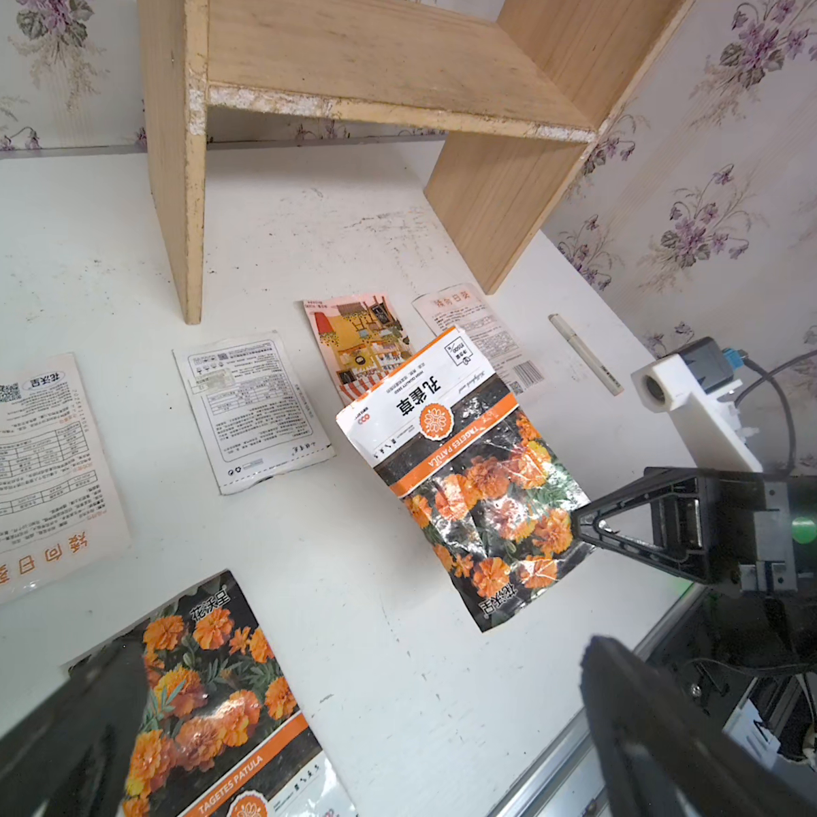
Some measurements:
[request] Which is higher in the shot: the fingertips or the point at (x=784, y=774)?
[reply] the fingertips
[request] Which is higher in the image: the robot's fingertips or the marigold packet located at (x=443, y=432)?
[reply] the marigold packet located at (x=443, y=432)
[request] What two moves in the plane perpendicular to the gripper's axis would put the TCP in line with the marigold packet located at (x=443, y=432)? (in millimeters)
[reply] right by 53 mm, then down by 67 mm
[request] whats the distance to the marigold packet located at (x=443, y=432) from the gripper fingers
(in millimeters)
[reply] 220 mm
